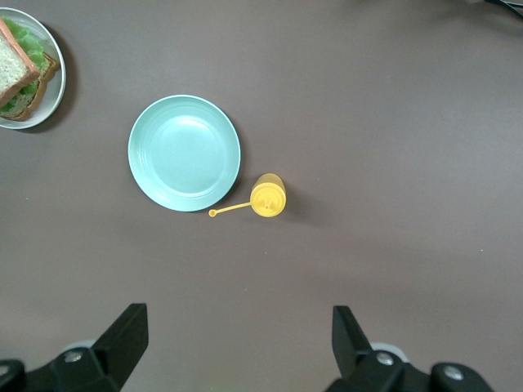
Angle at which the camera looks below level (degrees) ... 80 degrees
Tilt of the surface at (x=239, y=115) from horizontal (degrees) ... 0 degrees
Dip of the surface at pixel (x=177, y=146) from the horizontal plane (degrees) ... 1 degree
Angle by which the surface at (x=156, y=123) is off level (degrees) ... 22 degrees
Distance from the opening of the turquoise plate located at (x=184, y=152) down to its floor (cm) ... 1.9cm
